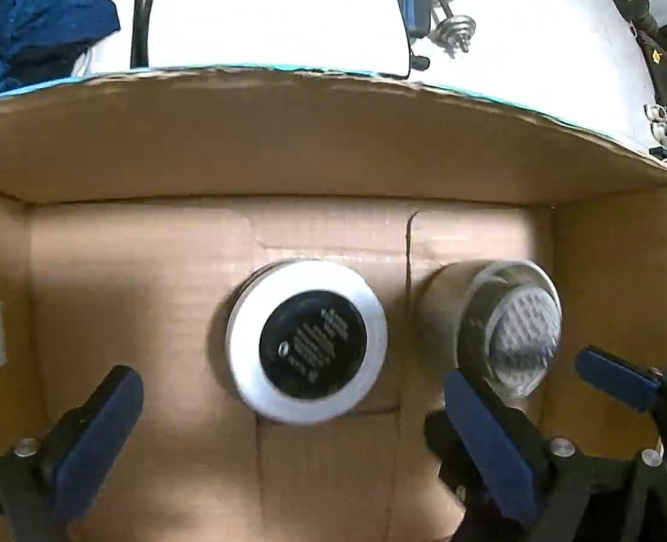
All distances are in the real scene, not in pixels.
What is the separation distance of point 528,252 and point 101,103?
0.799ft

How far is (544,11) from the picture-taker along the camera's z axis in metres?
1.172

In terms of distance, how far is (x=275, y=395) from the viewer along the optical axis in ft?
0.520

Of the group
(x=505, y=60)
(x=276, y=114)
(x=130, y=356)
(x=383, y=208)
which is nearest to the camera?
(x=276, y=114)

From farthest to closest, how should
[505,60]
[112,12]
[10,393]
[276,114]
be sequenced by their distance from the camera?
1. [505,60]
2. [112,12]
3. [10,393]
4. [276,114]

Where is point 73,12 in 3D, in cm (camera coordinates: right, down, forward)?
(-37.5, -38.7, 34.5)

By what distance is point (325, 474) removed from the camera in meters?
0.198

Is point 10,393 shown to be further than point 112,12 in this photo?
No

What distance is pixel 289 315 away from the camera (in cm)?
15.8

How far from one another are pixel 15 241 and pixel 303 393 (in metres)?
0.157

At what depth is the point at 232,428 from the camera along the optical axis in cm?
18.2

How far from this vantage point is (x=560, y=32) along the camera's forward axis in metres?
1.198

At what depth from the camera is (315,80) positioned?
78 millimetres

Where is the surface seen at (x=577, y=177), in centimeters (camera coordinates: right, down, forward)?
(12.2, -4.4, 15.0)

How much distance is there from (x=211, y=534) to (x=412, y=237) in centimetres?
21.9

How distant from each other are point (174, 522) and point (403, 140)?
23.9cm

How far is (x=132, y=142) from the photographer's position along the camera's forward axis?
0.322ft

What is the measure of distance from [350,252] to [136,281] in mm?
111

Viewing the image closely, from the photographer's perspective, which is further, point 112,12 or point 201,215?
point 112,12

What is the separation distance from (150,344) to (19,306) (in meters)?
0.073

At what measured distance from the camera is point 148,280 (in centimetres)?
16.7

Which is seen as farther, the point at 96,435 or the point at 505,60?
the point at 505,60

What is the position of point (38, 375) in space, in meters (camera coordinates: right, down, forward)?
(-0.155, 0.058, 0.145)
